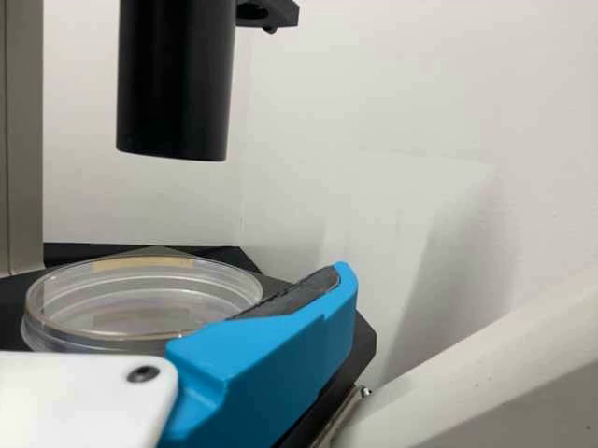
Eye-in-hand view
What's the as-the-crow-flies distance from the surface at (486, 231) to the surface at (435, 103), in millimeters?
The actual distance between the surface at (486, 231) and the surface at (435, 103) is close to 148 mm.
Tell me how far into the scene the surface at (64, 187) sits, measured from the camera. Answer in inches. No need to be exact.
The camera sees the surface at (64, 187) at a depth of 31 in.
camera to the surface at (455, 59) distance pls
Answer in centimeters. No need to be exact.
The distance between the lens and the surface at (455, 59) is 43 cm.
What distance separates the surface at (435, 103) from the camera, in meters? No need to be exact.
Looking through the camera, the surface at (435, 103) is about 0.45 m away.
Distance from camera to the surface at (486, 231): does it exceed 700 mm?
no
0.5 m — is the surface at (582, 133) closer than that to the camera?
yes
